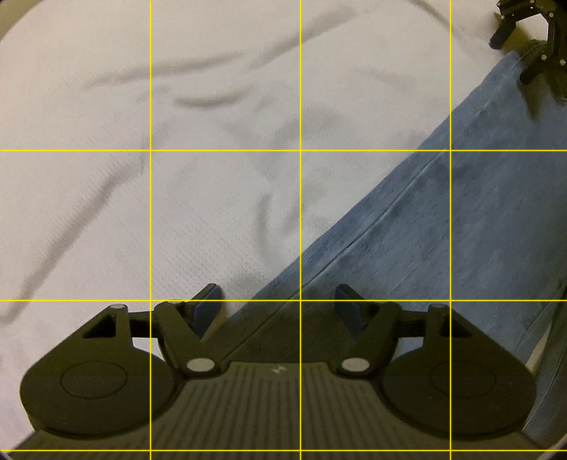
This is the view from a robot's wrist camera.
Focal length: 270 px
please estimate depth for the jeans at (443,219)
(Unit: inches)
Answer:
5.8 inches.
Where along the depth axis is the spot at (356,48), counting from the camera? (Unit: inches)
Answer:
6.2 inches.
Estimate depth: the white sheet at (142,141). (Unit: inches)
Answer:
5.6 inches.
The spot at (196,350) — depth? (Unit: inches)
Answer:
2.6 inches.
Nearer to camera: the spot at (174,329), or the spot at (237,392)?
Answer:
The spot at (237,392).
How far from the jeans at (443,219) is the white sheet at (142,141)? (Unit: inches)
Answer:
7.7 inches.
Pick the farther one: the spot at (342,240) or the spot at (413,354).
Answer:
The spot at (342,240).
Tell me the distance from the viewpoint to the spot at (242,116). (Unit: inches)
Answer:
5.8 inches.
